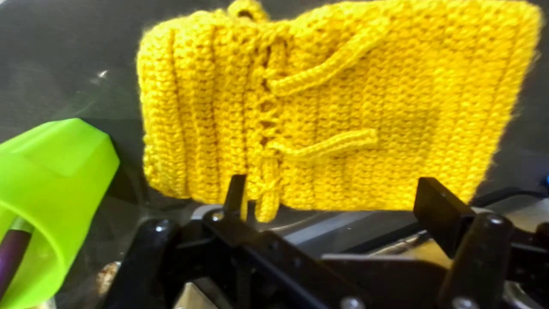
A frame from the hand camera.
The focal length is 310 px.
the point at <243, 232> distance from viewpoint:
10.3 centimetres.
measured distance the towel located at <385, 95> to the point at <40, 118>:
25.5 centimetres.
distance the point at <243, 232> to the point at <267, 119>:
11.4 centimetres.
